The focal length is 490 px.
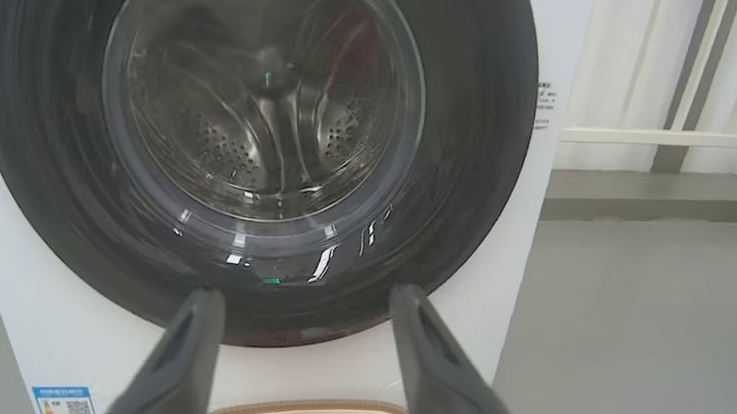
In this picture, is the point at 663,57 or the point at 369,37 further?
the point at 663,57

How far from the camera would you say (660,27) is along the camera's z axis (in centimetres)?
136.5

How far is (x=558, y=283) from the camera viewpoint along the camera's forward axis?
44.44 inches

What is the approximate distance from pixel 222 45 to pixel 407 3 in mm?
165

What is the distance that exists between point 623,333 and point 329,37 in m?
0.872

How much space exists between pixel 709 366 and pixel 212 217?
3.178 feet

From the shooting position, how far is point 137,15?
1.292 feet

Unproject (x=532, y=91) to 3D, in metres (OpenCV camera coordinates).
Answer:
(0.142, -0.099, 0.443)

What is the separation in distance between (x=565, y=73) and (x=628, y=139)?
3.789 ft

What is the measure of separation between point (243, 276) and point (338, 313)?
0.105 meters

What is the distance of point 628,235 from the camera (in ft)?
4.719

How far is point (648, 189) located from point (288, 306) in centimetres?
135.0

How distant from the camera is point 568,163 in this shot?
1.523 m

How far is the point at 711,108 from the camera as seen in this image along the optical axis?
146.3cm

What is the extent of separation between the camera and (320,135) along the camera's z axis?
0.490m

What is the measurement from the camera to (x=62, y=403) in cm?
53.4

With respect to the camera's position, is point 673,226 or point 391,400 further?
point 673,226

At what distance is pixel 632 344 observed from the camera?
0.960 m

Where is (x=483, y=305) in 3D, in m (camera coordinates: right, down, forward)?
(0.126, 0.109, 0.537)

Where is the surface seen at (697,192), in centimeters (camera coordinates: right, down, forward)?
(96.9, -4.1, 149.9)
